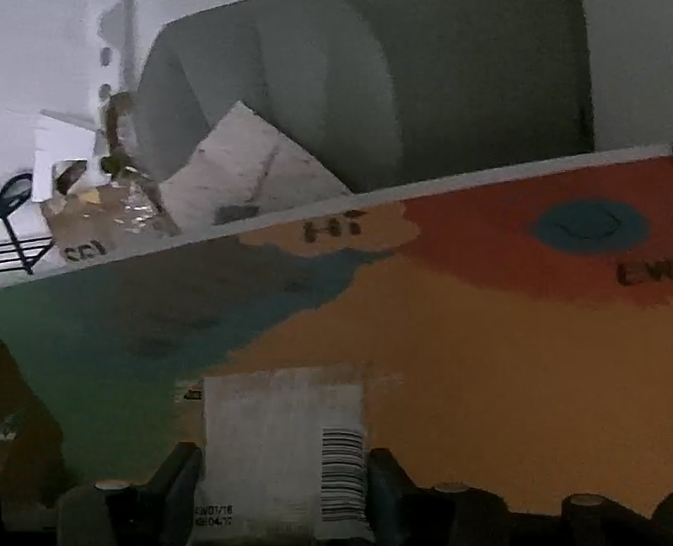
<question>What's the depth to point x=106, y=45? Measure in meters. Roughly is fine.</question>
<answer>1.74 meters.</answer>
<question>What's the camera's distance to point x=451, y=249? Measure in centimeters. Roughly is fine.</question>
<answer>48 centimeters.</answer>
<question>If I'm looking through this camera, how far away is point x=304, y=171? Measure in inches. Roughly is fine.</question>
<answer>42 inches.</answer>
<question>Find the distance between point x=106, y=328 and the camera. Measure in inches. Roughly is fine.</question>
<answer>19 inches.</answer>
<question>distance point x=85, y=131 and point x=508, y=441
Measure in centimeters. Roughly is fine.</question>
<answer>169 centimeters.</answer>
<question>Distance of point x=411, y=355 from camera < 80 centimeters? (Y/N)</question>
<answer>Y.</answer>
